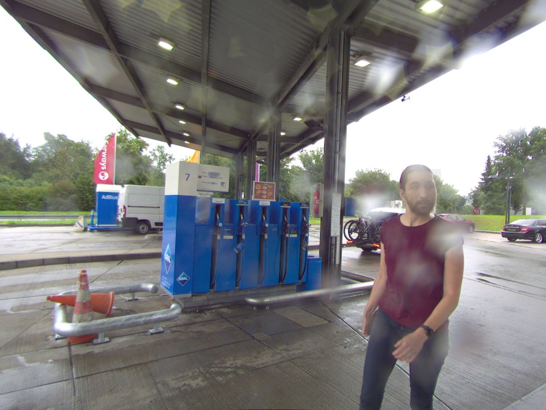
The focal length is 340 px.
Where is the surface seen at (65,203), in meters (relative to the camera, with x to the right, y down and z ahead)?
(-23.38, -0.18, 37.95)

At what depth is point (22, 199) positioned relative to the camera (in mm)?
36973

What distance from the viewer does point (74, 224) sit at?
18094 mm

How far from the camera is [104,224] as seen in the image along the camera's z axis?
18.5 metres

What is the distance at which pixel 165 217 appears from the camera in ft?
16.1

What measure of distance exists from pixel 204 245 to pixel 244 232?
0.65 metres

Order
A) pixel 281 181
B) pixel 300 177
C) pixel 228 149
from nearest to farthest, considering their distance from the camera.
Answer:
1. pixel 228 149
2. pixel 281 181
3. pixel 300 177

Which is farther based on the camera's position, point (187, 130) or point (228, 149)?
point (228, 149)

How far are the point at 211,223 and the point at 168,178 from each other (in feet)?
2.80

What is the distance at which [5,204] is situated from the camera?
3606 cm

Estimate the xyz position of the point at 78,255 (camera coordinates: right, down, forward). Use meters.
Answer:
(-4.88, 1.22, 8.46)

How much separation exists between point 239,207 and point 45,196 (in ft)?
138

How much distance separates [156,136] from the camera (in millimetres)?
24523

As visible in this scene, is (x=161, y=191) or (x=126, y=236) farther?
(x=126, y=236)

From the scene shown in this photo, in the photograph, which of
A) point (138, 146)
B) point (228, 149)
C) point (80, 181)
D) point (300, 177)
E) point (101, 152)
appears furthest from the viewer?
point (300, 177)

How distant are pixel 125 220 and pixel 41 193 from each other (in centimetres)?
2866

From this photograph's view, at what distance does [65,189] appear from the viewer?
3820 centimetres

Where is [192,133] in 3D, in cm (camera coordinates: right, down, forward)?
(-512, -436, 2142)

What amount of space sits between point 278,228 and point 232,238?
0.82 m

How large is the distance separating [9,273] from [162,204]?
172 inches

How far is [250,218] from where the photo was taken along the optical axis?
17.8 feet

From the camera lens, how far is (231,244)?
504cm

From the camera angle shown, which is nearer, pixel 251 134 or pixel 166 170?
pixel 166 170
